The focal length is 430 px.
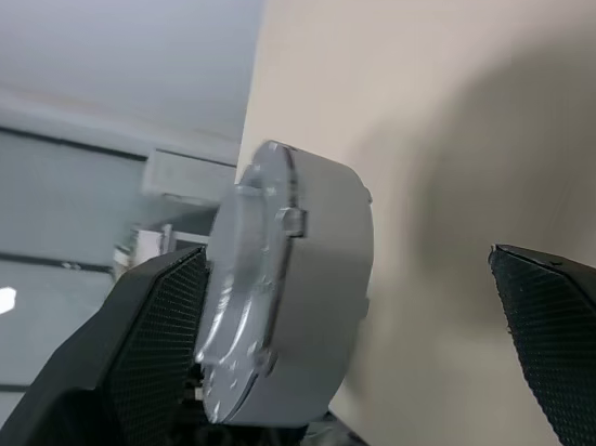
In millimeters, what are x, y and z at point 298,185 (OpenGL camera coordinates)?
(0, 8, -95)

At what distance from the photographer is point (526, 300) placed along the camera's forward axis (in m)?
0.09

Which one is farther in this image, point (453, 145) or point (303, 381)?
point (453, 145)

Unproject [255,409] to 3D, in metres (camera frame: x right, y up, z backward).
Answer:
(-0.010, -0.044, -0.101)

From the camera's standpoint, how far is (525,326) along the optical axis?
87 mm

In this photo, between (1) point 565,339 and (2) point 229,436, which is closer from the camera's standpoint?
(1) point 565,339

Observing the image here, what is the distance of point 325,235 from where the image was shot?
9.0 centimetres

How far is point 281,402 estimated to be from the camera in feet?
0.33

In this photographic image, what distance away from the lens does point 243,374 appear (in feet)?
0.32

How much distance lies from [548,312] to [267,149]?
76mm

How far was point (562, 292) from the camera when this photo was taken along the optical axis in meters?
0.07

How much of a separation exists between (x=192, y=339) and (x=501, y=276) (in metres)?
0.07

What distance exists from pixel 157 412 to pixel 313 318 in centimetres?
3.4

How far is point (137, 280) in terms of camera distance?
74 millimetres

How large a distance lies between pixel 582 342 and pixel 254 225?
67mm

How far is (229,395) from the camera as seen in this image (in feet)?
0.34

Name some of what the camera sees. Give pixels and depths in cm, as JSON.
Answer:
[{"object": "housing", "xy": [324, 279], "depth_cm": 8.9}, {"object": "lid", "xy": [242, 279], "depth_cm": 10.0}]

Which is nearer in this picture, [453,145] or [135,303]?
[135,303]
